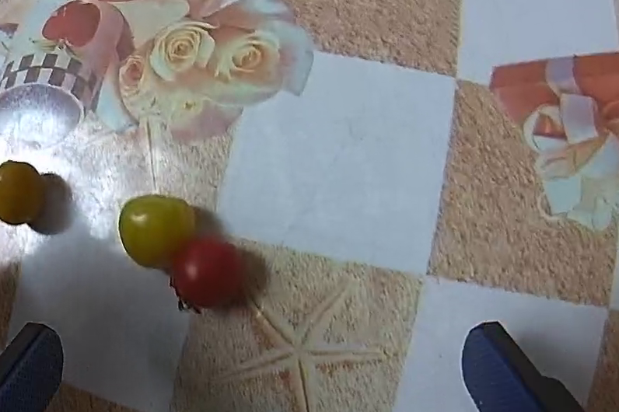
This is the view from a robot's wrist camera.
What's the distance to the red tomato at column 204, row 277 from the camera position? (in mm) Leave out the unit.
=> 127
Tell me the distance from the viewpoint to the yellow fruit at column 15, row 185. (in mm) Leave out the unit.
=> 143
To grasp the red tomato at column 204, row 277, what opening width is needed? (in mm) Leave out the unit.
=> 20
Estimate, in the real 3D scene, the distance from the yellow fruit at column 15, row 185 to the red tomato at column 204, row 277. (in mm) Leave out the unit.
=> 72
